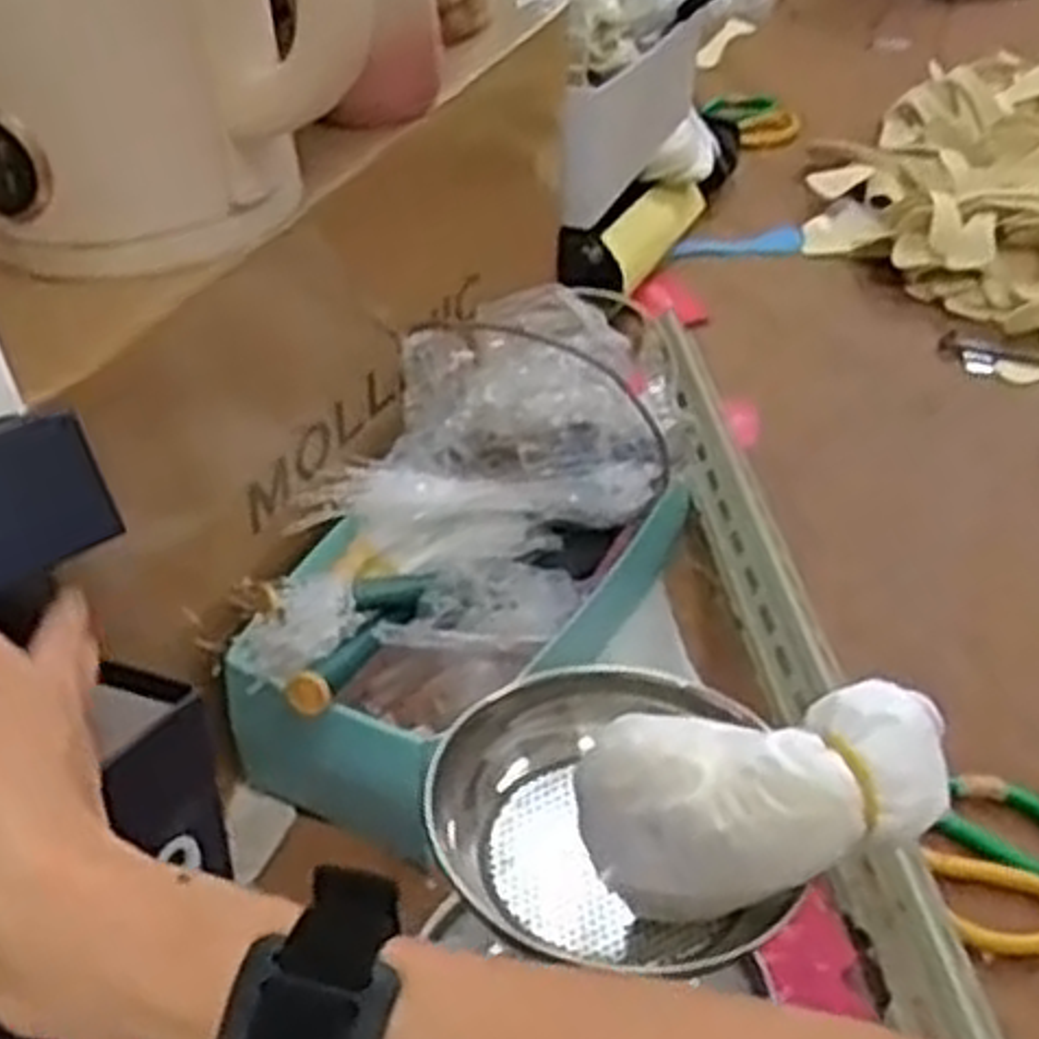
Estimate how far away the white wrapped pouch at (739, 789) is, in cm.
43.5
